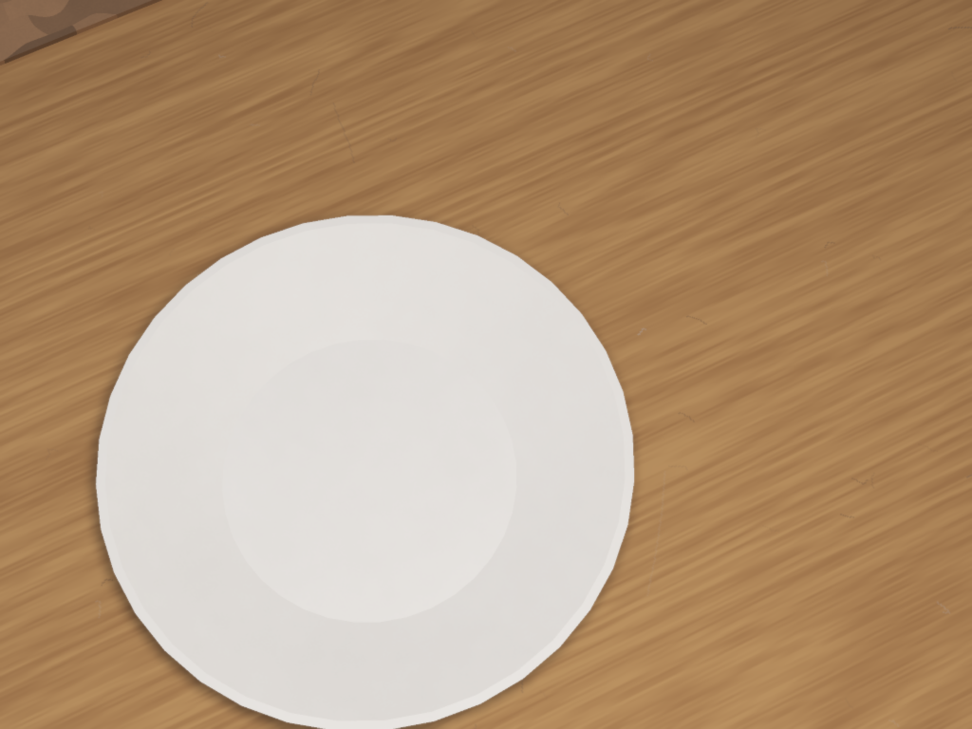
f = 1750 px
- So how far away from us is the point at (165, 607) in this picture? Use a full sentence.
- Seen from the camera, the point at (165, 607) lies at a depth of 56.0cm.
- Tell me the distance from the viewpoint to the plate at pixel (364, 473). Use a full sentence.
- In camera coordinates, the plate at pixel (364, 473) has a depth of 59.2cm.
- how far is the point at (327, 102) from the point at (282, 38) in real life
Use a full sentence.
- In the real scene, the point at (282, 38) and the point at (327, 102) are separated by 3.2cm, point to point.
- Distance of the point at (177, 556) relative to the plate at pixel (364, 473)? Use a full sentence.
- As the crow flies, the plate at pixel (364, 473) to the point at (177, 556) is 6.9cm.
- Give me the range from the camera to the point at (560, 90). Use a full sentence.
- The point at (560, 90) appears at a camera distance of 64.7cm.
